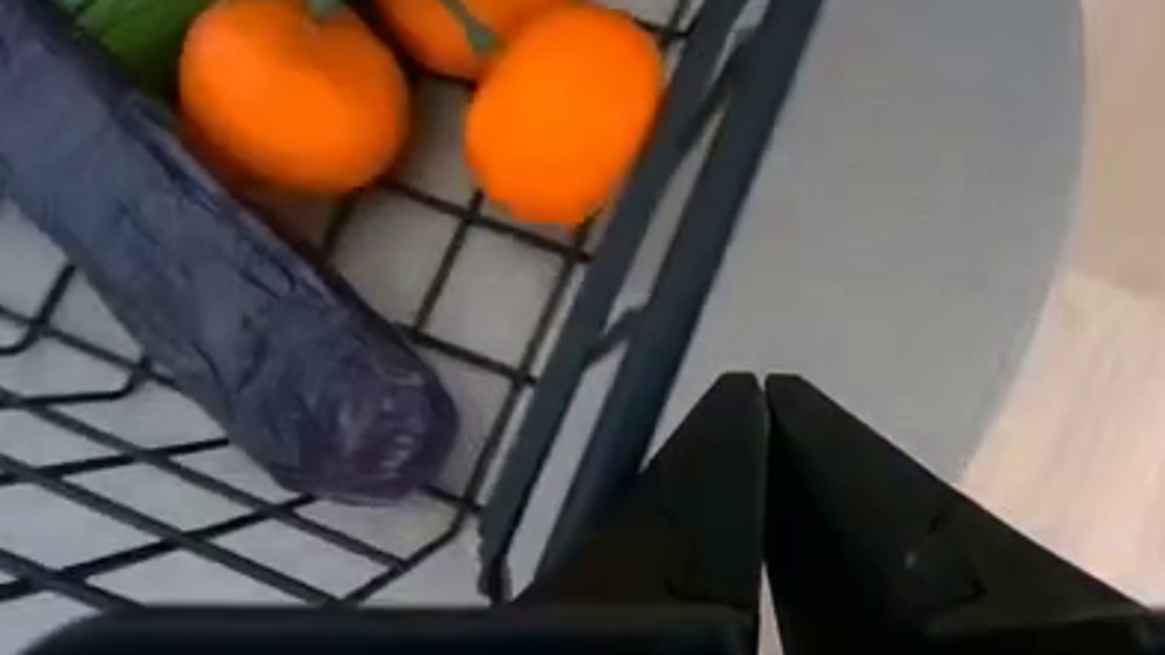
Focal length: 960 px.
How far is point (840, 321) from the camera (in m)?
0.211
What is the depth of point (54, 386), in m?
0.204
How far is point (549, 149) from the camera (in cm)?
18.3
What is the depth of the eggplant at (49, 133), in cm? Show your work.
Real size ≈ 2.8 cm
Edges: (0, 182), (119, 66)
Size in pixels = √((119 - 0)² + (182 - 66)²) = 166 px
Depth = focal length · real size / size in pixels = 960 · 2.8 / 166 = 16.2 cm
